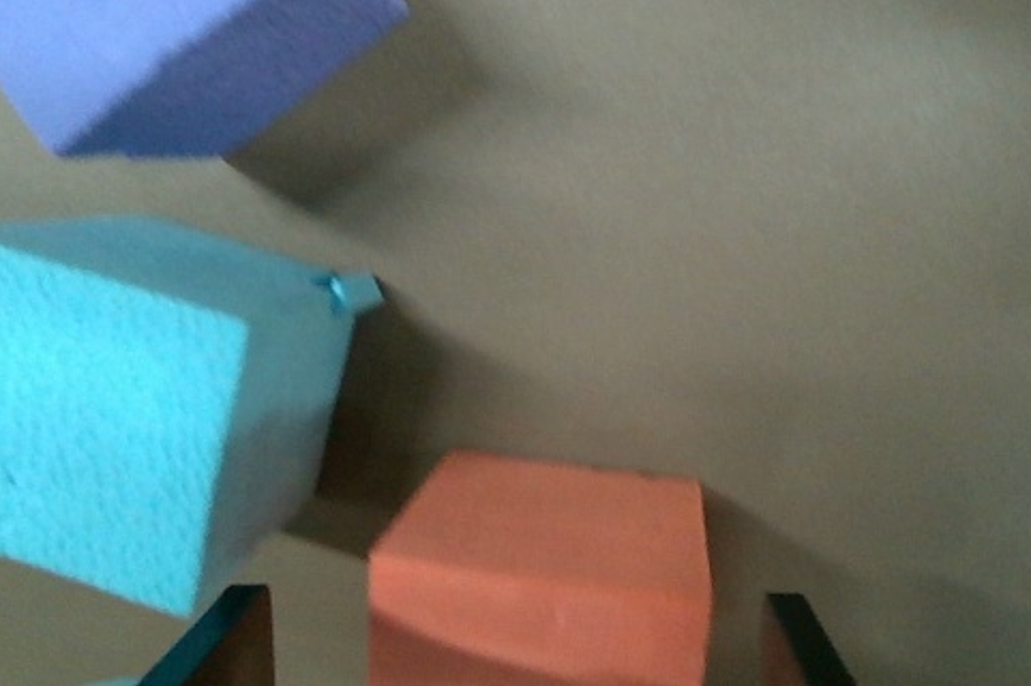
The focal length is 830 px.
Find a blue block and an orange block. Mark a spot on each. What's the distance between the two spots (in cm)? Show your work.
Blue block: at (131, 374), depth ≈ 14.6 cm
Orange block: at (543, 590), depth ≈ 14.6 cm
Difference in the image plane ≈ 8.2 cm
Depth difference = 14.6 − 14.6 = 0.0 cm
Total distance = √(difference in the image plane² + depth difference²) = √(8.2² + 0.0²) = 8.2 cm
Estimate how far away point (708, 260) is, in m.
0.19
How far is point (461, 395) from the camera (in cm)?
20.4
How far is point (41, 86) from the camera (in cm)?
14.0
